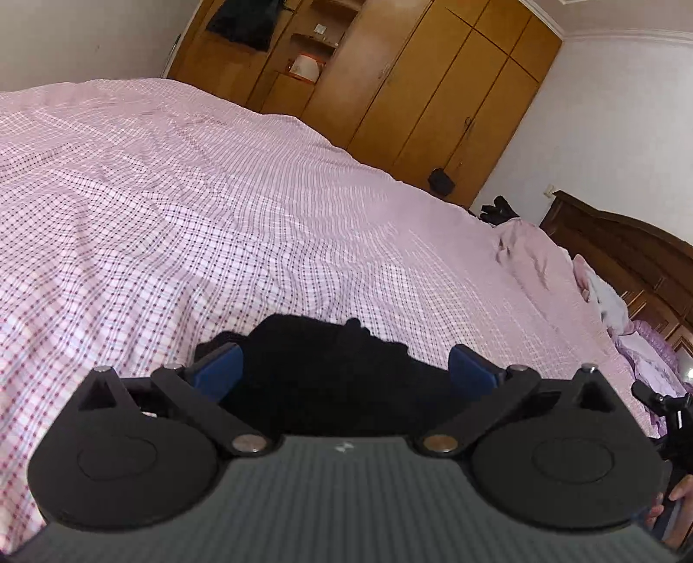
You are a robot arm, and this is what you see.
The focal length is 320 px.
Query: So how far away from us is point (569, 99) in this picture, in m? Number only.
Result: 1.88
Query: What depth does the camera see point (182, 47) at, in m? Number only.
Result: 2.34
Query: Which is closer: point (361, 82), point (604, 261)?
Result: point (604, 261)
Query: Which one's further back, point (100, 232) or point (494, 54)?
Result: point (494, 54)
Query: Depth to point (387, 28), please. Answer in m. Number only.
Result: 1.98
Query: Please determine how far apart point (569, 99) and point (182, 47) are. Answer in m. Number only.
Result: 3.56
